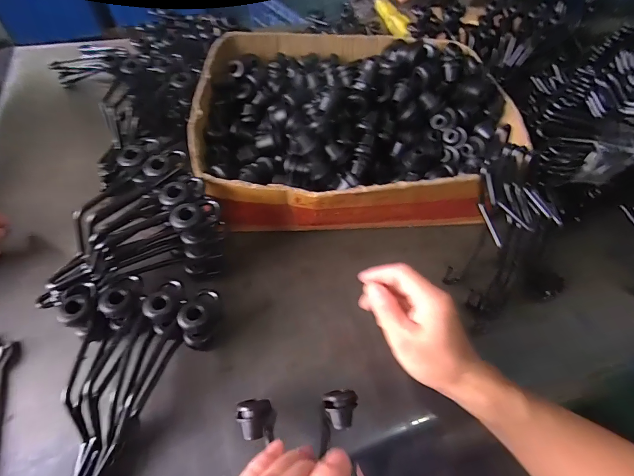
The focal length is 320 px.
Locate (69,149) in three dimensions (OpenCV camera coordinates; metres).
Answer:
(-0.427, -0.153, 0.558)

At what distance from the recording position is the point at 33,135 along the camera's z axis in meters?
0.553

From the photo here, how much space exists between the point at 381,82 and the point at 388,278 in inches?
11.08

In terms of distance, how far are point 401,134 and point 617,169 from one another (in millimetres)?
272

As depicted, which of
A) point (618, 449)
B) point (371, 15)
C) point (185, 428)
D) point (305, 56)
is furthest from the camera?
point (371, 15)

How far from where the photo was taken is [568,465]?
249mm

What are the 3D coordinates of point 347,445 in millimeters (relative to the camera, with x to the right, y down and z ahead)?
(31, 213, 333)

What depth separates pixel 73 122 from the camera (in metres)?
0.587

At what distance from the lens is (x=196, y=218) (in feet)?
1.083

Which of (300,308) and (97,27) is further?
(97,27)

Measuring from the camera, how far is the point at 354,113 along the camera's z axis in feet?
1.406

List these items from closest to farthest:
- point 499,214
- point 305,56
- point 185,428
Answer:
point 185,428
point 499,214
point 305,56

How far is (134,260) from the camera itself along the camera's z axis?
0.379 m

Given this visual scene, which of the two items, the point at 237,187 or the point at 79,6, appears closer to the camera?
the point at 237,187

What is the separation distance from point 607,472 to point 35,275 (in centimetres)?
62.0

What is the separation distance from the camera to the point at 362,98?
1.402 ft

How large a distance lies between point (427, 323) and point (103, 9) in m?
2.726

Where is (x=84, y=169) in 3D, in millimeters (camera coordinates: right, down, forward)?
(-387, -115, 540)

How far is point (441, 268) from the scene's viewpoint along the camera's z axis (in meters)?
0.432

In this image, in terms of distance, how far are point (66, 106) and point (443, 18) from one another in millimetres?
744

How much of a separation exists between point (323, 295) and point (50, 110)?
0.606m

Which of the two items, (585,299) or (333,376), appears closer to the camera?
(333,376)

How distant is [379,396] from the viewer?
1.171ft
